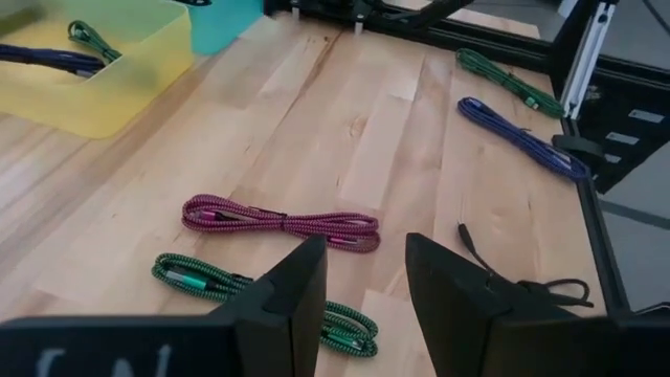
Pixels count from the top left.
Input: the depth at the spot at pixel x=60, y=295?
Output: Approximately 23.8 cm
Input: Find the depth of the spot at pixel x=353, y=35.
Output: Approximately 53.7 cm
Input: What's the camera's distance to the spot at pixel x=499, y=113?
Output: Approximately 44.1 cm
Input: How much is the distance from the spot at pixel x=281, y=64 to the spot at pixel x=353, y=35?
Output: Approximately 14.9 cm
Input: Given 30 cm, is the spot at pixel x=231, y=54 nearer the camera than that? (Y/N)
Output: N
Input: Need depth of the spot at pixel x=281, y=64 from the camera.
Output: Approximately 45.9 cm
